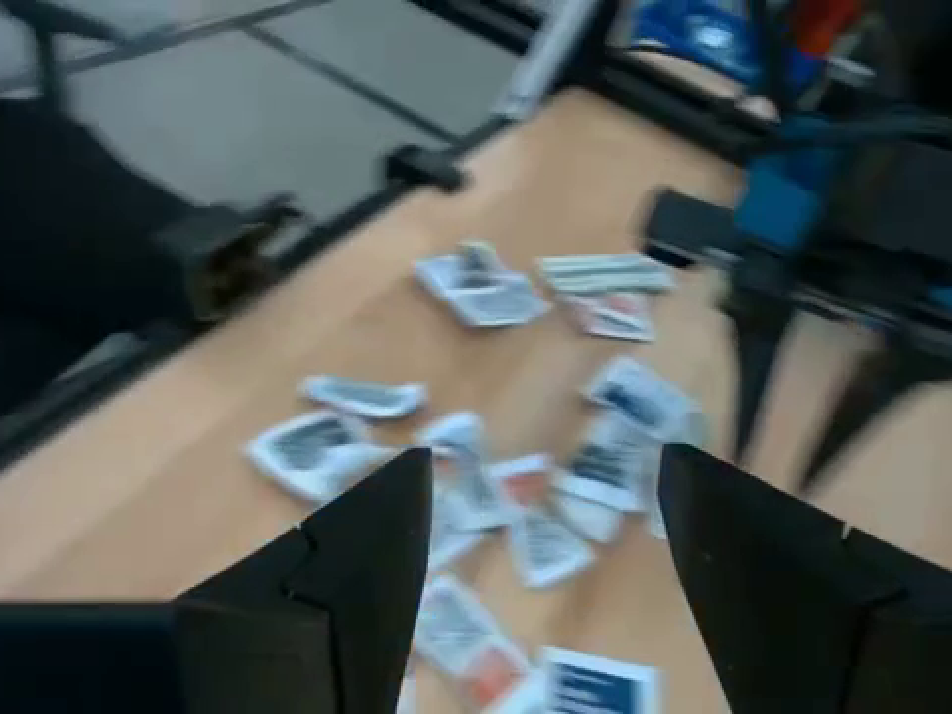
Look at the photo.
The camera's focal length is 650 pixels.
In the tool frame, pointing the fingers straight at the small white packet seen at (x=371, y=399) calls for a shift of 7 cm to the left and 8 cm down.
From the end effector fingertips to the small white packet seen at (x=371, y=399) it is 22 cm.
